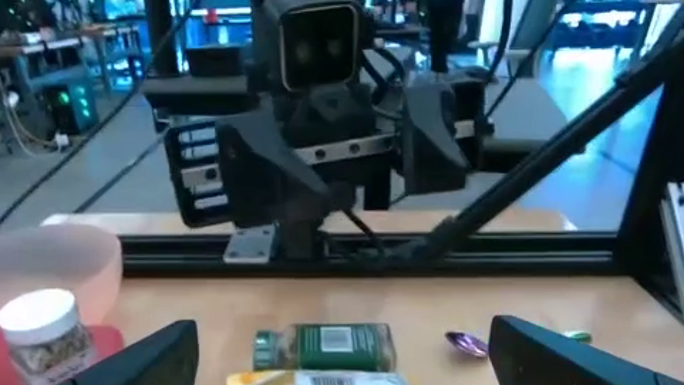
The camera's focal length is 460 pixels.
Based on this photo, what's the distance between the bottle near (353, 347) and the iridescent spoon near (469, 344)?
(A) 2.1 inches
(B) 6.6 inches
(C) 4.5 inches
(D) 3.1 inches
(C) 4.5 inches
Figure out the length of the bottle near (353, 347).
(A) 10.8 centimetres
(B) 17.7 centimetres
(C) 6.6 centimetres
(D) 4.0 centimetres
(A) 10.8 centimetres
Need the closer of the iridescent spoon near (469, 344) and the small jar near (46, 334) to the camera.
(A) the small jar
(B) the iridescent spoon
(A) the small jar
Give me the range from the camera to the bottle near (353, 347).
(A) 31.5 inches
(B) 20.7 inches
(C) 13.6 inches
(C) 13.6 inches
